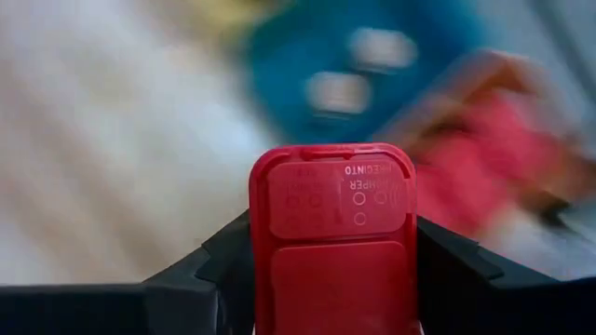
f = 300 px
<question>How far does the red pack at [333, 237] lie from the point of view of this shot?</question>
<answer>About 7.9 centimeters.</answer>
<question>Depth-wise, which is further back, the point at [372, 59] or the point at [316, 153]?</question>
<answer>The point at [372, 59].</answer>
<question>How far apart are the point at [59, 139] and the red pack at [333, 237] in real space, point to point?</question>
<answer>About 26.7 centimeters.</answer>
